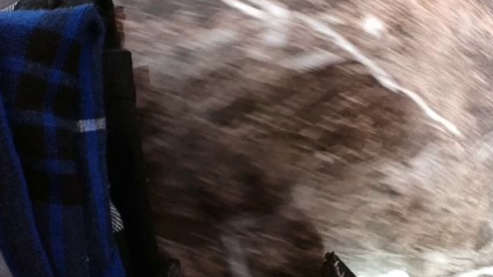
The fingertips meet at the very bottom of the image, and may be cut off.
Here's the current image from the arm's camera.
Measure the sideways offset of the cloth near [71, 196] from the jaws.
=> 4.8 centimeters to the left
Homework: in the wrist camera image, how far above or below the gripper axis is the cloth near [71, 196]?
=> 4.3 centimeters up
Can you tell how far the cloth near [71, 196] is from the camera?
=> Approximately 6.3 centimeters
